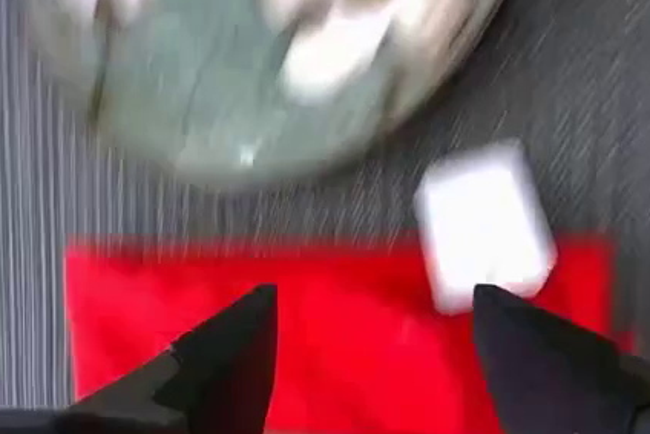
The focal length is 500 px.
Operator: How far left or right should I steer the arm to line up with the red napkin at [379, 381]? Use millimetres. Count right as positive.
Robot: 8
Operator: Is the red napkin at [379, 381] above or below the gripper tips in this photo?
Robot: below
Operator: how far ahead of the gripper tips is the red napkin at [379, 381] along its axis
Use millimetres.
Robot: 63
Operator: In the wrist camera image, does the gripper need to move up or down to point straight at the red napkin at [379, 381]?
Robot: down
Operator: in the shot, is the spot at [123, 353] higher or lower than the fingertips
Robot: lower
